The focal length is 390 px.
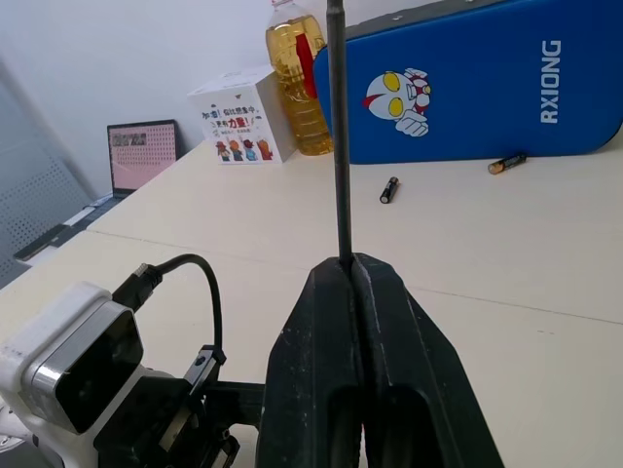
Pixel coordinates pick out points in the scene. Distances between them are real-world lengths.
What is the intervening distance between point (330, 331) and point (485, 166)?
506 mm

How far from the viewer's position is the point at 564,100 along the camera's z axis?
43.8cm

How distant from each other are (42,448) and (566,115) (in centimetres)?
55.9

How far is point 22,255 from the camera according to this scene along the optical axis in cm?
106.0

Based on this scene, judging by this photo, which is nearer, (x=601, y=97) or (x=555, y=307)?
(x=555, y=307)

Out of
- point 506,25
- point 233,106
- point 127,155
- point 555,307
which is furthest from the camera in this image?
point 127,155

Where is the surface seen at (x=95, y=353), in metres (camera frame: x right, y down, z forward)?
(-0.086, 0.049, 0.154)

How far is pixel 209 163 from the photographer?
0.801 meters

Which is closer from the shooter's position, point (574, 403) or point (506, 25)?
point (574, 403)

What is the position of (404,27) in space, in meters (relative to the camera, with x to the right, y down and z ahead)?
(0.119, -0.252, 0.470)

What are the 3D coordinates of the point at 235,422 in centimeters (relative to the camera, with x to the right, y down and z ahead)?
(-3.9, 10.1, 20.3)

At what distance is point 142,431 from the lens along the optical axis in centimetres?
16.6

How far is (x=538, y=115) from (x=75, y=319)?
1.674 ft

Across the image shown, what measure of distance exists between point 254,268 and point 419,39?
34.5 centimetres

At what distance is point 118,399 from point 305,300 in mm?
143

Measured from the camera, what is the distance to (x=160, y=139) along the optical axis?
3.318 feet

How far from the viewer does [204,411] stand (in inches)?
7.83

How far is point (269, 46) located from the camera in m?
0.633

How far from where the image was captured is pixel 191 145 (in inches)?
39.77

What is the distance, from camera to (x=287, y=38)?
1.975 ft

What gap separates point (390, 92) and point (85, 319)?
470 mm

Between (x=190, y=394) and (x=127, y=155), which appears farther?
(x=127, y=155)

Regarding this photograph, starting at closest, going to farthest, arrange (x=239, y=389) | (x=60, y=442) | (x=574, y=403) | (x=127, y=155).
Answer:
(x=60, y=442) → (x=239, y=389) → (x=574, y=403) → (x=127, y=155)
